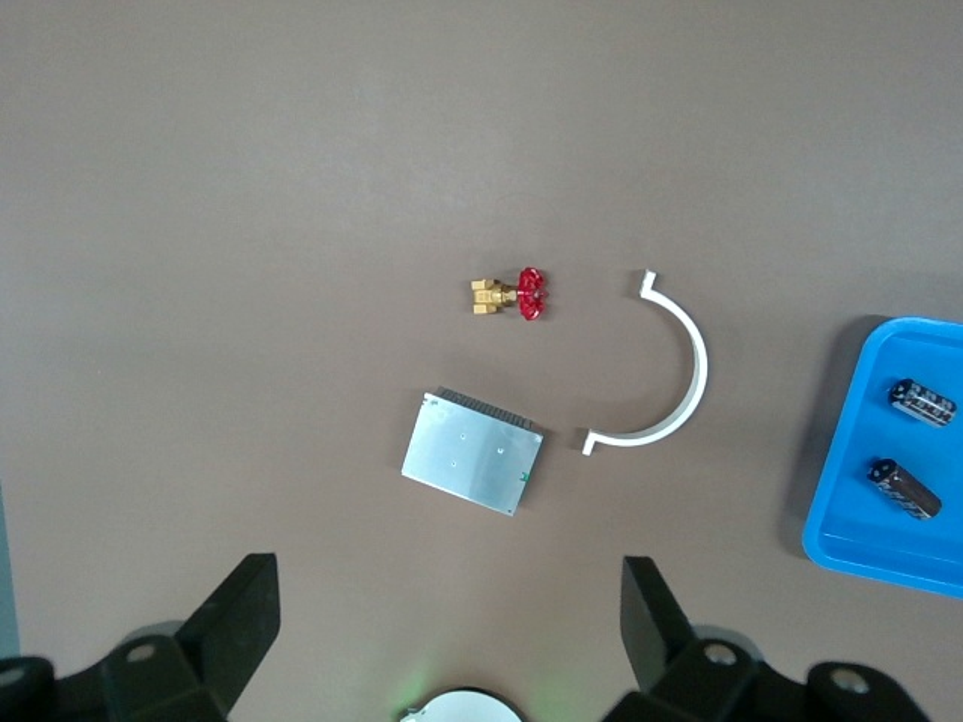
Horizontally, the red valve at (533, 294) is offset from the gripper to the right.
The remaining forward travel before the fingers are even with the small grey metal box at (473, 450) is 0.444 m.
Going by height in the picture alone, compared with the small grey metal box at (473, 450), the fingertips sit lower.
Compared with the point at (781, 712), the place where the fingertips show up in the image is higher.
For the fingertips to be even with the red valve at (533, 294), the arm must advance 0.410 m.
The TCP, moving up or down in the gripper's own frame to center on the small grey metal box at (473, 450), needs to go 0.064 m down.
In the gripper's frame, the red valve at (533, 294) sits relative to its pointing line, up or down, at 0.098 m up.
